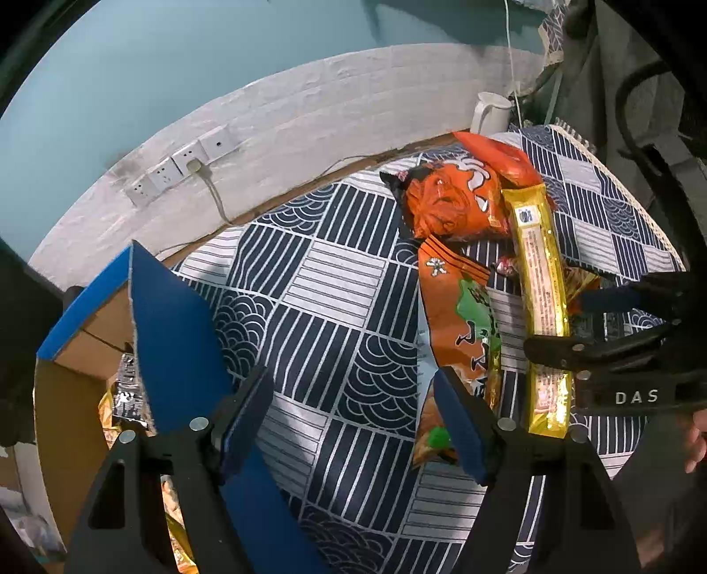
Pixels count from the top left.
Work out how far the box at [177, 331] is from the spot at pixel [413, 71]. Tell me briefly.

87.7 centimeters

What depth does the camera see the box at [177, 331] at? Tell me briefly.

That's 16.1 centimeters.

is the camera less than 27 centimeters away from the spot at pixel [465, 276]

yes

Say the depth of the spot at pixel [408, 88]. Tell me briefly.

Depth: 63.8 centimeters.

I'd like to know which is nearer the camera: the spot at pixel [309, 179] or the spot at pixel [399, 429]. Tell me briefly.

Going with the spot at pixel [399, 429].

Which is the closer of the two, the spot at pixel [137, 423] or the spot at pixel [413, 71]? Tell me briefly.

It's the spot at pixel [137, 423].

